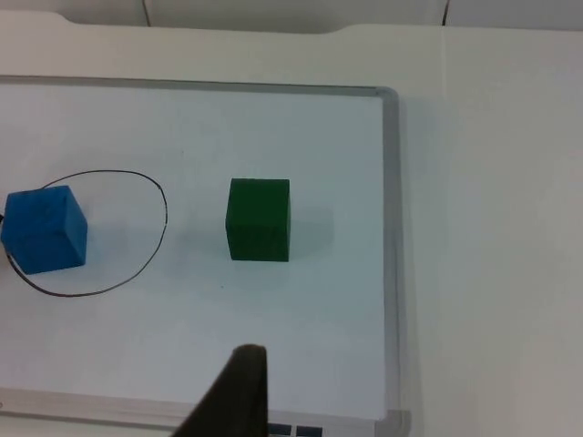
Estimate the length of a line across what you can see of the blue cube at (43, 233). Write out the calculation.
Real span ≈ 6.7 cm
Opposite edges: (37, 189), (49, 270)
Span in pixels = √((49 - 37)² + (270 - 189)²) = 82 px
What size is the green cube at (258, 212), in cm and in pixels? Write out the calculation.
Real span ≈ 6.7 cm
Opposite edges: (257, 260), (259, 180)
Span in pixels = √((259 - 257)² + (260 - 180)²) = 80 px
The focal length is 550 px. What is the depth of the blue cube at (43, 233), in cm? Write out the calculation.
Distance = focal length · real span / span in pixels = 550 · 6.7 / 82 = 44.9 cm
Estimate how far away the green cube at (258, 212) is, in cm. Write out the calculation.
Distance = focal length · real span / span in pixels = 550 · 6.7 / 80 = 46.1 cm
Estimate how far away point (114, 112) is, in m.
0.605
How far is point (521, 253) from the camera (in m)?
0.467
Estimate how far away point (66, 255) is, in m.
0.452
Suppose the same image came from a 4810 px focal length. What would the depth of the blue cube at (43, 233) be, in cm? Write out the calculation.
Distance = focal length · real span / span in pixels = 4810 · 6.7 / 82 = 393.0 cm
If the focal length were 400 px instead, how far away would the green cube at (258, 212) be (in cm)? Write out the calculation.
Distance = focal length · real span / span in pixels = 400 · 6.7 / 80 = 33.5 cm
